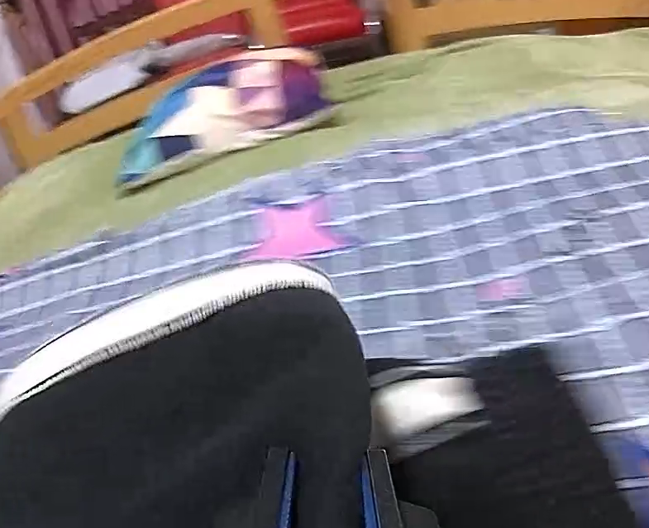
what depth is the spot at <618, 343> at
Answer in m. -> 0.275
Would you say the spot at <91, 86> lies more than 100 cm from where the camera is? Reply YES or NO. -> YES
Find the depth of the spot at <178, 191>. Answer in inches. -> 28.1
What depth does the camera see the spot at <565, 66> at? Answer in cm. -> 79.1
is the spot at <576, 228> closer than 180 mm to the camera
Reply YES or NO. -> NO
